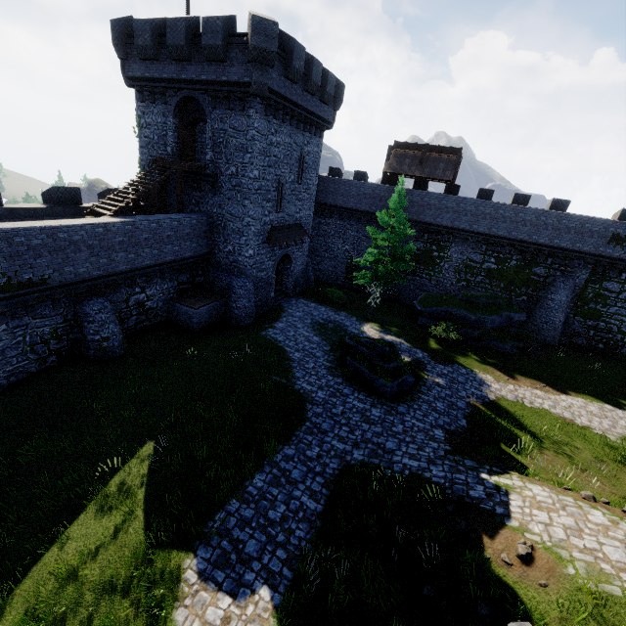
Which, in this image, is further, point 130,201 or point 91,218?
point 130,201

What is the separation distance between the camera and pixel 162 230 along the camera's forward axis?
18000 mm

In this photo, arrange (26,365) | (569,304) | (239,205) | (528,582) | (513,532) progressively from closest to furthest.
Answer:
(528,582)
(513,532)
(26,365)
(239,205)
(569,304)

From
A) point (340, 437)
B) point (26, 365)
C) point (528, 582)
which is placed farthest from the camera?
point (26, 365)

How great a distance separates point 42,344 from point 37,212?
6.77 metres

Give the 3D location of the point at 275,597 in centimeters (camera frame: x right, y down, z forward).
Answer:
(-97, 729, 803)

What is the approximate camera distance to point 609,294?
81.7 feet

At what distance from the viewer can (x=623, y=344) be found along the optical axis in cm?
2553

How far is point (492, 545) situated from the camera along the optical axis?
836 cm

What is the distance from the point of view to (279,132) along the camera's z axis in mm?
20203

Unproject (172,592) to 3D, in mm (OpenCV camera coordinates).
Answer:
(-3575, 7113, 7973)

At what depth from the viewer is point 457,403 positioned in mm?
16719

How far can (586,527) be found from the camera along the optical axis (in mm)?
8281

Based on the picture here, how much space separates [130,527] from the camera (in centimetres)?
922

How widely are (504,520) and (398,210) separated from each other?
18266 mm

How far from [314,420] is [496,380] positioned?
12.7 metres

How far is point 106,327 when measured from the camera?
52.2ft

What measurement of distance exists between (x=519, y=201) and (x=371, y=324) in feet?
60.3

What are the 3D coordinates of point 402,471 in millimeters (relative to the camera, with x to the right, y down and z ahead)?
(3228, 5733, 11289)

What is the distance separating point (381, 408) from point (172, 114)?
21791mm

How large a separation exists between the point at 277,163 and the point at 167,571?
2117 cm

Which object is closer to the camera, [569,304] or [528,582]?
[528,582]

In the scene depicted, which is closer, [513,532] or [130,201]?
[513,532]
